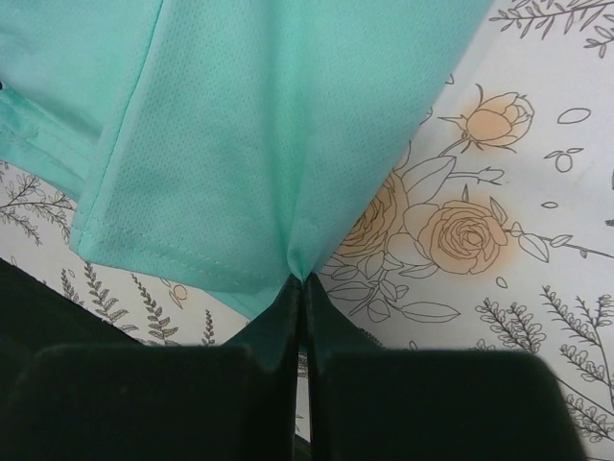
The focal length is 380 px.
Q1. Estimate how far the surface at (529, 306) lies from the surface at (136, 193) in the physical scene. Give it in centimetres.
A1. 14.6 cm

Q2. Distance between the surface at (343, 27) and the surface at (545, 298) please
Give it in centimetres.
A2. 11.2 cm

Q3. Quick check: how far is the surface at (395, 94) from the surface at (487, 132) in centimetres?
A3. 3.2 cm

